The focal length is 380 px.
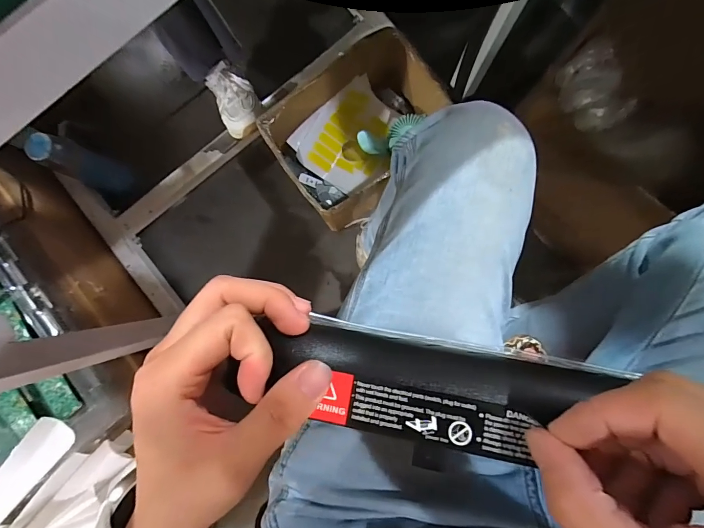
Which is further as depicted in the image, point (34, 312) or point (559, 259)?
point (559, 259)

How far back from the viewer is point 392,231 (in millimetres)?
334

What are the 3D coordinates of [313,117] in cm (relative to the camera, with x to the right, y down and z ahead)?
(-8.3, -31.5, 81.3)

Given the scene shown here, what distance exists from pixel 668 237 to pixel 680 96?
21.36 inches

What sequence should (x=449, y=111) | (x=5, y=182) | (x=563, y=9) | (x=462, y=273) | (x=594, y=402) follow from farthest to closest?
(x=563, y=9) > (x=5, y=182) > (x=449, y=111) > (x=462, y=273) > (x=594, y=402)

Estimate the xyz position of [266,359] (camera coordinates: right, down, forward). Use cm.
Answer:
(-3.9, 4.3, 17.2)

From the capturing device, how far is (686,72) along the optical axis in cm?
67.5

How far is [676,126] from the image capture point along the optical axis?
712mm

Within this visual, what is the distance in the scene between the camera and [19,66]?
15.3 centimetres

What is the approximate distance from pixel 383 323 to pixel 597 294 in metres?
0.269

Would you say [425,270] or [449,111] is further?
[449,111]

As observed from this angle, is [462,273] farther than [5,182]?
No

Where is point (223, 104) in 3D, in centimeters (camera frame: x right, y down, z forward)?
(-26.6, -33.0, 78.2)

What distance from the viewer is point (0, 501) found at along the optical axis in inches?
22.50

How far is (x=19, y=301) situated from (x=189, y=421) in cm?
63.4

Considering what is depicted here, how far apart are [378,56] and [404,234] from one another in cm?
58.2

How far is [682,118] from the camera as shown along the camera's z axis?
69.9 centimetres

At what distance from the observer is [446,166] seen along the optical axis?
0.314m

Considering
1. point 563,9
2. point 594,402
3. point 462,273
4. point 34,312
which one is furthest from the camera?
point 563,9

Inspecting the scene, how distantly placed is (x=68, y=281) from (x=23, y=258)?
0.237ft

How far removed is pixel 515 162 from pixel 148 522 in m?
0.338

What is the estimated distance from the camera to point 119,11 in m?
0.160

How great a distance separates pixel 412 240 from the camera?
0.311m
